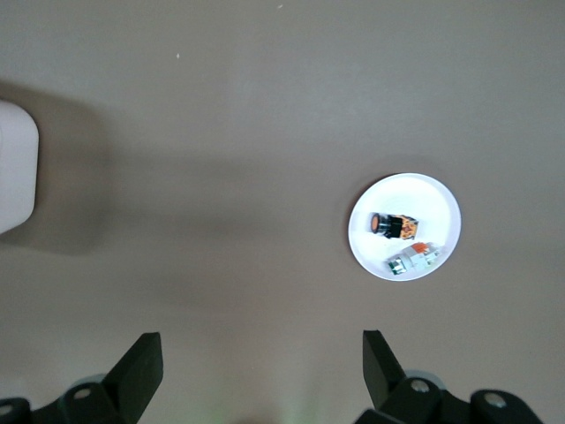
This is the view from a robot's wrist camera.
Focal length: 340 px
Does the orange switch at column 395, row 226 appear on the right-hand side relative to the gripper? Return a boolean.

true

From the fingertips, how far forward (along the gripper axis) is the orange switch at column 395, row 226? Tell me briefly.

Approx. 15.0 inches.

